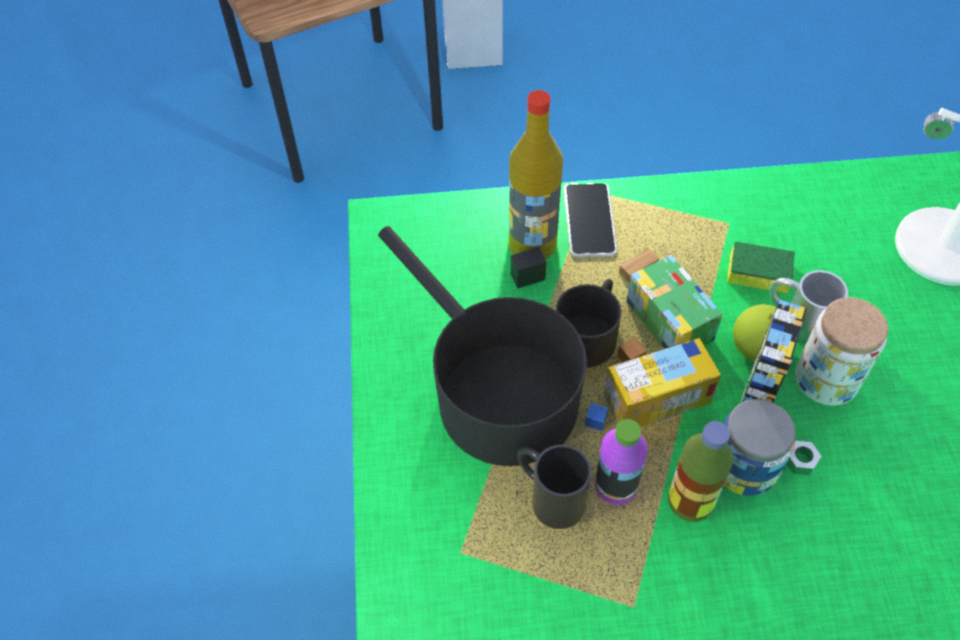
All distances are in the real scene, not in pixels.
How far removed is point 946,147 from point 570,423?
5.412 ft

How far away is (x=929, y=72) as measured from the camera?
262.2 cm

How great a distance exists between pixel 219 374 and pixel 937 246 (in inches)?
55.80

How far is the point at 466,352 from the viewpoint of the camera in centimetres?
141.4

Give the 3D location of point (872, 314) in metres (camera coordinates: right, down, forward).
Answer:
(0.509, -0.007, 1.288)

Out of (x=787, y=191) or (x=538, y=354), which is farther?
(x=787, y=191)

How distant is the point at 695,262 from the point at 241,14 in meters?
1.152

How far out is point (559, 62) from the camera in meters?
2.669

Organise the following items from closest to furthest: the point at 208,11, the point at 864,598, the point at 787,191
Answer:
the point at 864,598
the point at 787,191
the point at 208,11

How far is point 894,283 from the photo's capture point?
1.492 meters

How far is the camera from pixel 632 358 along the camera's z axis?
139.1 cm

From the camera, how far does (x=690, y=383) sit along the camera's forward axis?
1.311 metres

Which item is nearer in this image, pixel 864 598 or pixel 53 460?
pixel 864 598

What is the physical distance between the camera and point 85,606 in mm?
1848

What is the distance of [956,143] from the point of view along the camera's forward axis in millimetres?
2476

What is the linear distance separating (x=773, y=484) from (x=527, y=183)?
20.50 inches

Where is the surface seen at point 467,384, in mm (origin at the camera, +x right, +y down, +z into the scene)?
(-18, 91, 1400)
